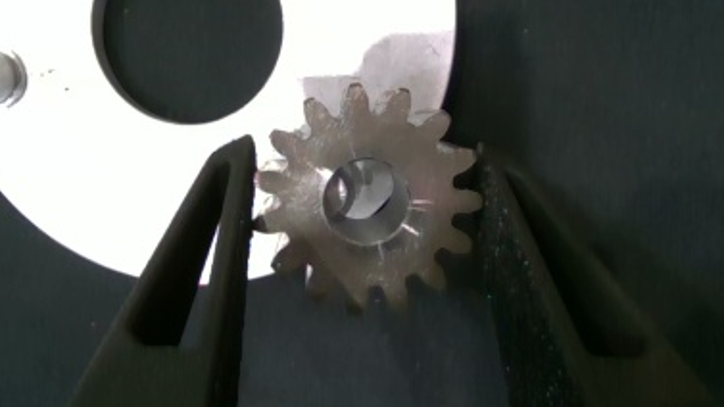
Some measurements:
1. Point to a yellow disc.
There isn't a yellow disc in this view.
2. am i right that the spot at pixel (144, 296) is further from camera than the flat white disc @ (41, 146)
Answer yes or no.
no
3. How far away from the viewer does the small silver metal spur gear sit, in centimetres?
approx. 11.6 centimetres
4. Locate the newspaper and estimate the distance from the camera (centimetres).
The camera can't see the newspaper from here.
